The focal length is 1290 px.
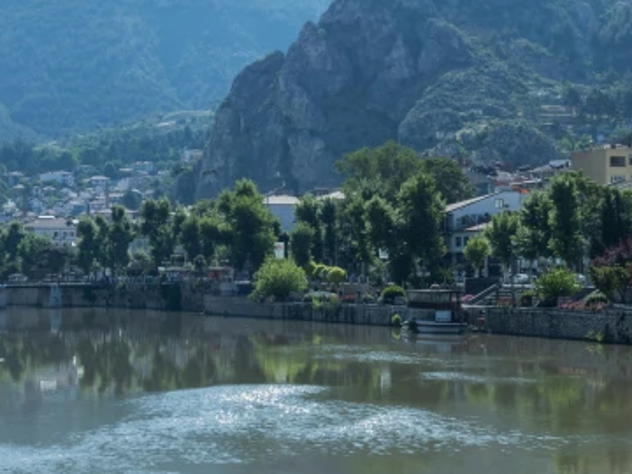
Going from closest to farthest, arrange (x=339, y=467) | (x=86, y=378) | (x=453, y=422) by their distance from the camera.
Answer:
(x=339, y=467) < (x=453, y=422) < (x=86, y=378)

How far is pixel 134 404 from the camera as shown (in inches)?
2178

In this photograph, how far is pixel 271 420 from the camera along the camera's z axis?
49334 millimetres

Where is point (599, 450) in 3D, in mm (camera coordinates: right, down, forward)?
(9032, 6816, 41934)

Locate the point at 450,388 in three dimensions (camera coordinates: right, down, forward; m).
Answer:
(6.02, 6.84, 58.62)

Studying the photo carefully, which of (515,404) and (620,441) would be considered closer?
(620,441)

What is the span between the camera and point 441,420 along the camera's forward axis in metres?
48.6

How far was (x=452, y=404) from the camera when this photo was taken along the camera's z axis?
175ft

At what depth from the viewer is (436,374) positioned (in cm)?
6393

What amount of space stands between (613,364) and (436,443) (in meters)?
25.3

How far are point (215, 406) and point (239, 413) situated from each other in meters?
2.67

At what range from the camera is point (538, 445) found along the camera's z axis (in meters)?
42.8

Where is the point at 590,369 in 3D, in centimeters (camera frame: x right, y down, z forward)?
(1349, 653, 6456)

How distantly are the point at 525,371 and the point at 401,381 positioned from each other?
7.22 metres

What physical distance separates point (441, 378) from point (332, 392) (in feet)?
22.7

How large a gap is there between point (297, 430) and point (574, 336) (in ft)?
120

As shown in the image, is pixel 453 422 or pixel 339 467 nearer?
pixel 339 467

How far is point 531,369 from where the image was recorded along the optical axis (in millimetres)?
65663

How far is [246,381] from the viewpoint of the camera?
2496 inches

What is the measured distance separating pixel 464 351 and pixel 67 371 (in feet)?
75.6

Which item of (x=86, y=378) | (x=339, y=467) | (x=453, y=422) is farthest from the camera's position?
(x=86, y=378)

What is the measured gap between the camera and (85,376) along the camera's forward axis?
224 ft
